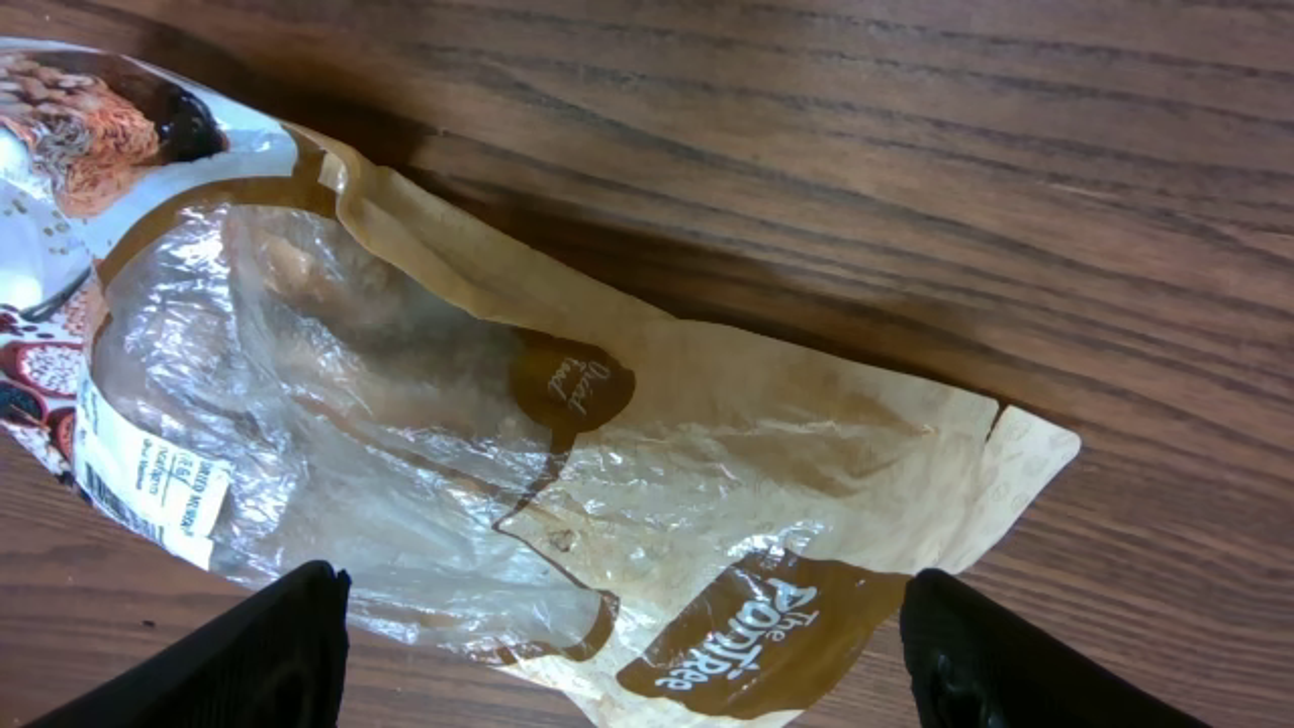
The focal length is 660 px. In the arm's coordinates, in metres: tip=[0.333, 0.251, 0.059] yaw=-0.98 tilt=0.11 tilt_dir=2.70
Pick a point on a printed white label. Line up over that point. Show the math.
Printed white label: at (142, 486)
Where the gripper would land: (656, 478)
Offset right in the picture ≈ -0.108 m
Offset up in the picture ≈ -0.013 m
Picture right, in the arm's axes = (cos(yaw), sin(yaw)) = (cos(-0.98), sin(-0.98)) = (0.557, -0.830)
Picture up, in the arm's axes = (-sin(yaw), cos(yaw)) = (0.830, 0.557)
Move = offset right * picture right + offset up * picture up = -0.108 * (0.557, -0.830) + (-0.013) * (0.830, 0.557) = (-0.071, 0.082) m
Target = tip + move = (0.333, 0.251) + (-0.071, 0.082) = (0.262, 0.333) m
Length of the move = sqrt((-0.071)^2 + 0.082^2) = 0.108 m
Already lined up (within 0.02 m)? 0.108 >= 0.02, so no
